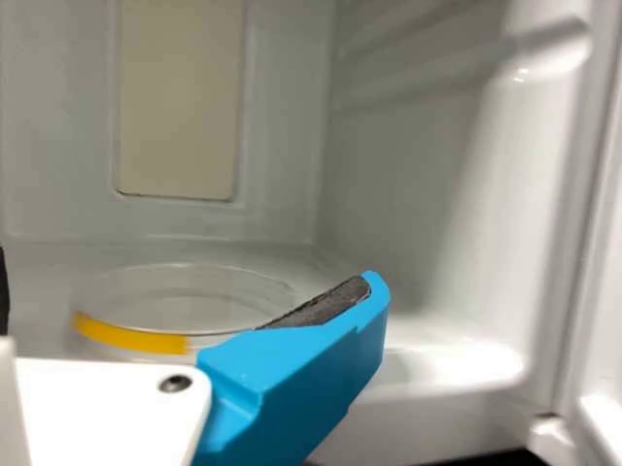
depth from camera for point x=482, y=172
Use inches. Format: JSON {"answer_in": 7.7}
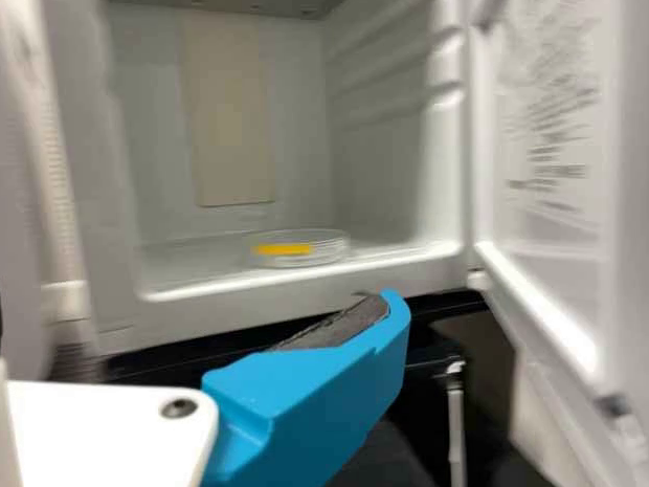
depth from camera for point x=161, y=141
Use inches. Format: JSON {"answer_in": 21.4}
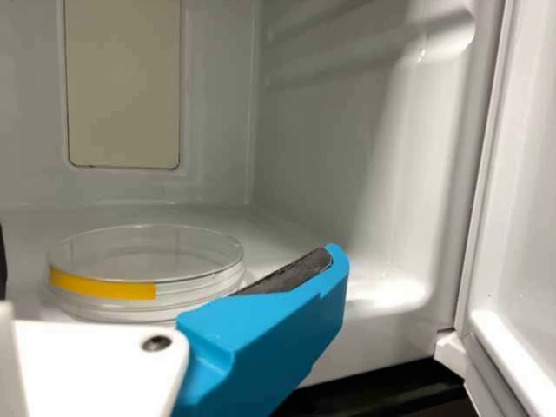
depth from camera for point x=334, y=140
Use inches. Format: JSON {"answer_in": 10.9}
